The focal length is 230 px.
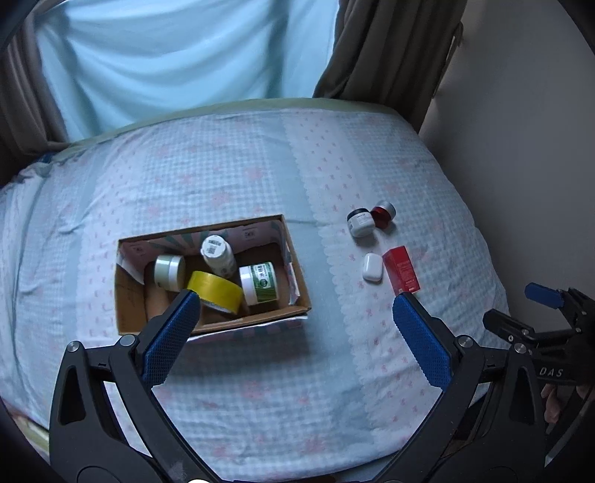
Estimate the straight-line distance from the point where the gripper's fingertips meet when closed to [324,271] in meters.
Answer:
0.312

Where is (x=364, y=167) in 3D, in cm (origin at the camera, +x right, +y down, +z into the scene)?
(17.7, -16.3, 58.0)

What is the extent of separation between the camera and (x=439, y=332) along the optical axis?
0.071m

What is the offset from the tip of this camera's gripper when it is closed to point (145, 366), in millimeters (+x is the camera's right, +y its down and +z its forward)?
(-54, 14, -74)

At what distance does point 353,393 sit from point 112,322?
482 mm

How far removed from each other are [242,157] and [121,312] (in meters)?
0.444

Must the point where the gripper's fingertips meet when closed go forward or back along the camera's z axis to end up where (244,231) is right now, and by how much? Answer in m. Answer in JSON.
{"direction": "forward", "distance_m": 0.249}

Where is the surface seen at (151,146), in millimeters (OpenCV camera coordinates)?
(-430, -240, 541)

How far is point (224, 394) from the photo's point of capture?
0.298 metres

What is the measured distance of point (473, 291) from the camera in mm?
435

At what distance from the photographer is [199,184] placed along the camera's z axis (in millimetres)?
495

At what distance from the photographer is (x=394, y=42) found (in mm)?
548

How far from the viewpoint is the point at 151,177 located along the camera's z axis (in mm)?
491

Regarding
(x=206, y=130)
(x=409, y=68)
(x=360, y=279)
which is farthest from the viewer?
(x=409, y=68)

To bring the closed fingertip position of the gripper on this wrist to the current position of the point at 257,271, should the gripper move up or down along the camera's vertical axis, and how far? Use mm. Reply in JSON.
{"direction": "down", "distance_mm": 33}

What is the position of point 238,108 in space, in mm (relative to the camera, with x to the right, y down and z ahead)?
(-193, -387, 648)

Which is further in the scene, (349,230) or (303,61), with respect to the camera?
(303,61)

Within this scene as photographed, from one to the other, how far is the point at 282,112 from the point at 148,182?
443mm

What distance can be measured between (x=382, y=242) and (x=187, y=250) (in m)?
0.401

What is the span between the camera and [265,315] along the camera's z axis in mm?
317

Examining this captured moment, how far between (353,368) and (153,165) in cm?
66.4

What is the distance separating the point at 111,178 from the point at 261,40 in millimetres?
717

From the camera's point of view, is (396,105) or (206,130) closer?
(206,130)

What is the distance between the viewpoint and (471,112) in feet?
1.890

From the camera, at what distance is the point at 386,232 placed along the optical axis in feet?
1.620

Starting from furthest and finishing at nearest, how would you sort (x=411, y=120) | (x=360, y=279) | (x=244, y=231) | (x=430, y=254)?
(x=411, y=120) → (x=430, y=254) → (x=360, y=279) → (x=244, y=231)

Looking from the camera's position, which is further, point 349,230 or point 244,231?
point 349,230
